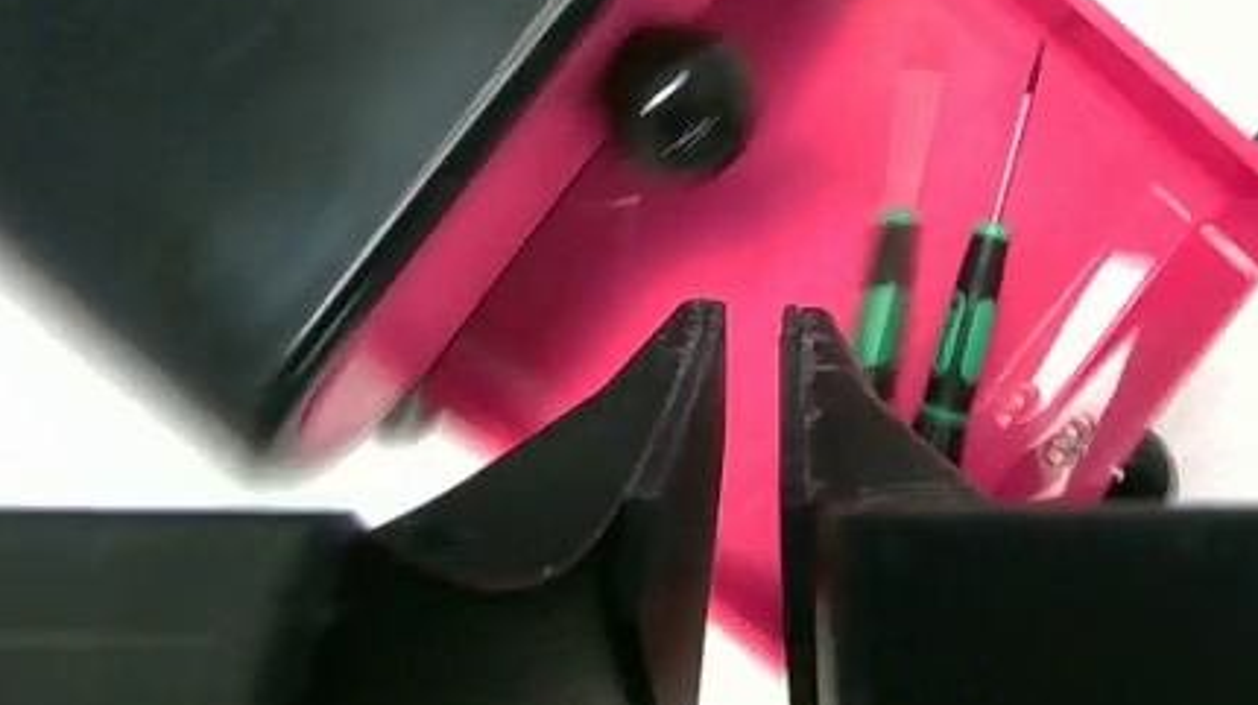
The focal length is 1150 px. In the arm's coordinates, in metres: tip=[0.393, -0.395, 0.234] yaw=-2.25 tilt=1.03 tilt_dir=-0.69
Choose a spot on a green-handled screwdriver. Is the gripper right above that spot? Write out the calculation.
Green-handled screwdriver: at (963, 349)
Going straight down, the gripper lands at: (770, 348)
Offset right in the picture ~ 0.048 m
Offset up in the picture ~ -0.001 m
Picture right, in the arm's axes = (cos(yaw), sin(yaw)) = (cos(-2.25), sin(-2.25)) = (-0.628, -0.778)
Picture up, in the arm's axes = (-sin(yaw), cos(yaw)) = (0.778, -0.628)
Move = offset right * picture right + offset up * picture up = 0.048 * (-0.628, -0.778) + (-0.001) * (0.778, -0.628) = (-0.031, -0.037) m
Goal = tip + move = (0.393, -0.395) + (-0.031, -0.037) = (0.362, -0.432) m
Distance to move = sqrt((-0.031)**2 + (-0.037)**2) = 0.048 m
Lined up (within 0.02 m)? 0.048 >= 0.02, so no
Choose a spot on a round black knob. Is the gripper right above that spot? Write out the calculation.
Round black knob: at (677, 86)
Going straight down, the gripper lands at: (770, 348)
Offset right in the picture ~ -0.015 m
Offset up in the picture ~ 0.043 m
Picture right, in the arm's axes = (cos(yaw), sin(yaw)) = (cos(-2.25), sin(-2.25)) = (-0.628, -0.778)
Picture up, in the arm's axes = (-sin(yaw), cos(yaw)) = (0.778, -0.628)
Move = offset right * picture right + offset up * picture up = -0.015 * (-0.628, -0.778) + 0.043 * (0.778, -0.628) = (0.043, -0.015) m
Goal = tip + move = (0.393, -0.395) + (0.043, -0.015) = (0.436, -0.410) m
Distance to move = sqrt(0.043**2 + (-0.015)**2) = 0.046 m
Lined up (within 0.02 m)? 0.046 >= 0.02, so no
